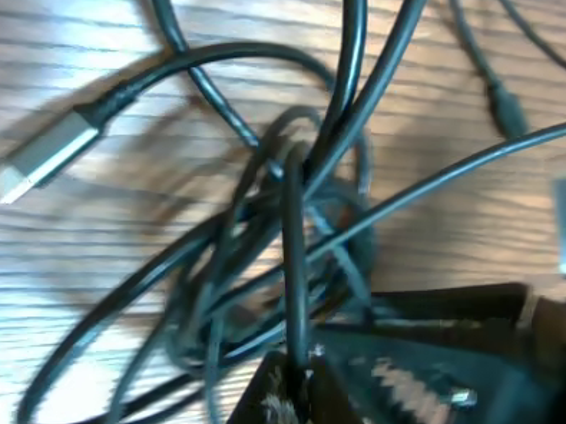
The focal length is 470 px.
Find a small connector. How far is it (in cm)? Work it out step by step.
Position in the image: (59, 145)
Edge pixels: (34, 138), (58, 172)
Apparent span = √((58 - 34)² + (172 - 138)²) = 42 px
Physical span ≈ 1.2 cm
Distance from the camera = focal length × physical span / apparent span = 470 × 1.2 / 42 = 13.4 cm
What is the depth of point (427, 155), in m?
0.220
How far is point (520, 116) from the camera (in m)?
0.242
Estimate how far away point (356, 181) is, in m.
0.202
